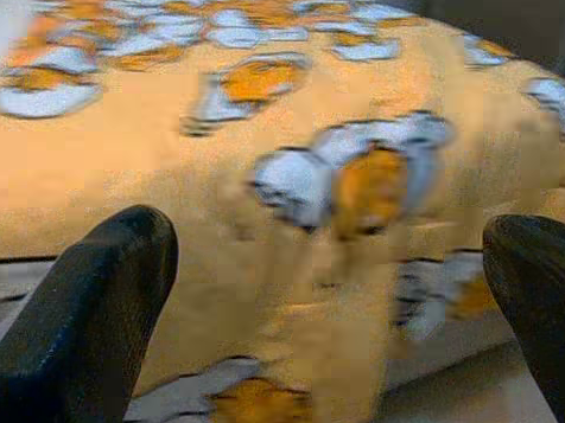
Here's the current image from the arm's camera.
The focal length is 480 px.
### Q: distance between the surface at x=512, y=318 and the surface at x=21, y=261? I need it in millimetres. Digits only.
500

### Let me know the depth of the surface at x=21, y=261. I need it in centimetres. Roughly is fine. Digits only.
49

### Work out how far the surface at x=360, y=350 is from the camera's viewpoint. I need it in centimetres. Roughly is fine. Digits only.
62

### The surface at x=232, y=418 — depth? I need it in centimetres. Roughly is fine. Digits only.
65

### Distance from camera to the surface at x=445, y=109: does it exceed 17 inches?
yes

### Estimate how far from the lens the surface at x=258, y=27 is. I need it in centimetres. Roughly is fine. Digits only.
89

